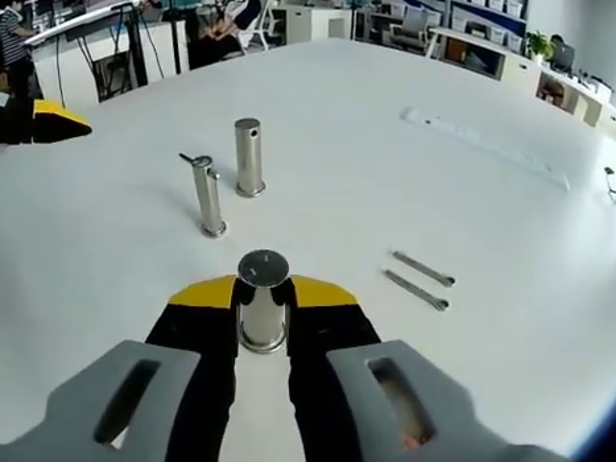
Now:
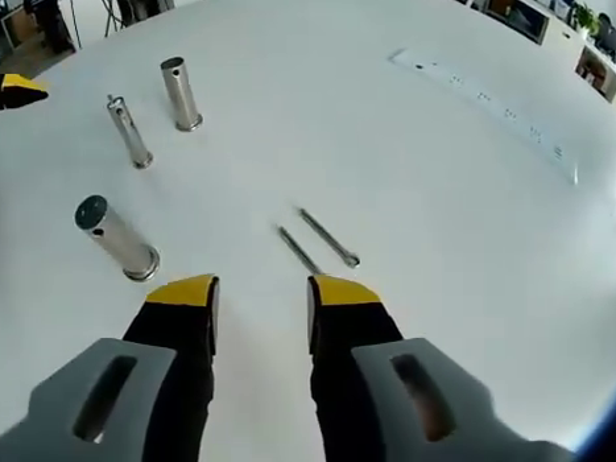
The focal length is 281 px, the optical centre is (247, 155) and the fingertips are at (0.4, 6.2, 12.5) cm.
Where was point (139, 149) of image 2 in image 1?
[214, 216]
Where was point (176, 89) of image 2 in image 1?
[248, 151]
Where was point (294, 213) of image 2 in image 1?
[390, 256]
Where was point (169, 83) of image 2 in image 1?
[242, 145]
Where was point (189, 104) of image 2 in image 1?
[256, 169]
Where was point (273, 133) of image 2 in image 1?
[340, 192]
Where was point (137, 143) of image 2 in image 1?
[214, 209]
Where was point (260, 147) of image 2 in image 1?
[334, 205]
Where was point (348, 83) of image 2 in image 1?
[380, 143]
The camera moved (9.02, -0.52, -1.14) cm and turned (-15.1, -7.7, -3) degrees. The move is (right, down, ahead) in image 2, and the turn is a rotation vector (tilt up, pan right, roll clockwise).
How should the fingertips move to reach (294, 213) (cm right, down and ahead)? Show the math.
Match in image 1: (390, 256)
Lens distortion: too large to triangulate
Depth by eye ≈ 18.1 cm
Right of the camera = (x - centre x) · depth / focal length = (294 - 247) · 18.1 / 281 = 3.0 cm
Down from the camera = (y - centre y) · depth / focal length = (213 - 155) · 18.1 / 281 = 3.7 cm
From the fingertips = (right, down, depth) - fingertips = (3.0, 3.7, 18.1) - (0.4, 6.2, 12.5) = (2.6, -2.5, 5.6) cm
Between the fingers? no
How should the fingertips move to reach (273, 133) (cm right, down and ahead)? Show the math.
Match in image 1: (340, 192)
Lens distortion: small
With the camera's turn undone = (340, 192) rotated by (15.1, 7.7, 3) degrees = (384, 124)
Parallax in x = 384 - 273 = 111 px
Pixels from centre = 384 - 247 = 137 px
Depth = (focal length · move right - pixels from centre · move ahead) / parallax = (281 · 9.02 - 137 · (-1.14)) / 111 = (2534.62 - (-156.18)) / 111 = 2690.8 / 111 = 24.2 cm
Right of the camera = (x - centre x) · depth / focal length = (273 - 247) · 24.2 / 281 = 2.2 cm
Down from the camera = (y - centre y) · depth / focal length = (133 - 155) · 24.2 / 281 = -1.9 cm
From the fingertips = (right, down, depth) - fingertips = (2.2, -1.9, 24.2) - (0.4, 6.2, 12.5) = (1.8, -8.1, 11.7) cm
Between the fingers? no
